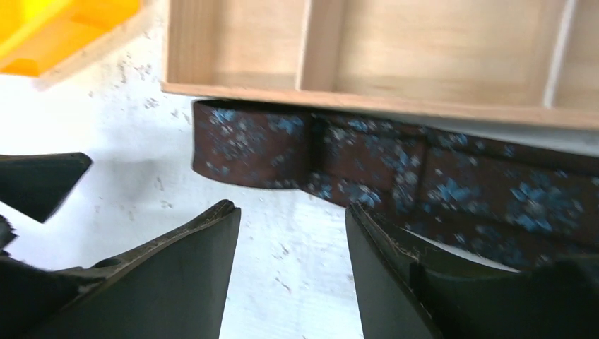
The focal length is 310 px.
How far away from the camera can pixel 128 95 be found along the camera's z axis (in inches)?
12.22

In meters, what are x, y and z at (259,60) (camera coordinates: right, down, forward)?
(-0.028, -0.082, 0.231)

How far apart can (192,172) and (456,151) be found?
21.4 centimetres

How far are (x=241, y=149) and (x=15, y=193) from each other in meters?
0.207

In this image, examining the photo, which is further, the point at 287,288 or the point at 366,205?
the point at 287,288

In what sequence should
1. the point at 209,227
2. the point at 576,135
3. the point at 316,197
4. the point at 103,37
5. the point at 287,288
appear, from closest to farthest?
the point at 209,227 → the point at 576,135 → the point at 316,197 → the point at 287,288 → the point at 103,37

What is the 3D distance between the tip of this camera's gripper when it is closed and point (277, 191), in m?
0.089

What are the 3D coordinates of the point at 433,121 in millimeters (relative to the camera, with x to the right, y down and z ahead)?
(81, -28, 182)

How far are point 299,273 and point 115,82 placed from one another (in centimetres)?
27.0

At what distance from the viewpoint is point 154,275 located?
64 mm

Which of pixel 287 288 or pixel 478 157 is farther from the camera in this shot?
pixel 287 288

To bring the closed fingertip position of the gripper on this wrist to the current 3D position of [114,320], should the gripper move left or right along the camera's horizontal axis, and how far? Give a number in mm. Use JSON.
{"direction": "left", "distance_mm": 30}

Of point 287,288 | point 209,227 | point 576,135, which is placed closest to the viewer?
point 209,227

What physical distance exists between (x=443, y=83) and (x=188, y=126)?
0.686ft

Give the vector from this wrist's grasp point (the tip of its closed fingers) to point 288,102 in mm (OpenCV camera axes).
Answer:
(-2, -55, 21)

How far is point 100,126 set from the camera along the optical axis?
13.30 inches

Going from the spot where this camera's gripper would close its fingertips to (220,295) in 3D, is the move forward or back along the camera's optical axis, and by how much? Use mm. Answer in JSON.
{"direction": "back", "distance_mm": 35}

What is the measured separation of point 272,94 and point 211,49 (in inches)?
4.15

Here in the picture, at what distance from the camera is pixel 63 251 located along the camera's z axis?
0.399 metres

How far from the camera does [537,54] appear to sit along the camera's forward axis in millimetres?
149

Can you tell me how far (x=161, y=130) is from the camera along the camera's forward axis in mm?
293

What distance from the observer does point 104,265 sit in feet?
0.230

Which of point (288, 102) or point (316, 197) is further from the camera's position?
point (316, 197)

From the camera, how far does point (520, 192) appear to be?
0.514 ft

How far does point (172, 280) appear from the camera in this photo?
72 millimetres

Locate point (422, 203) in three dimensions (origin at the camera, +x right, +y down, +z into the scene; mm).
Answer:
(73, 20, 179)

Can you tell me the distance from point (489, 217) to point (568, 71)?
0.082 metres
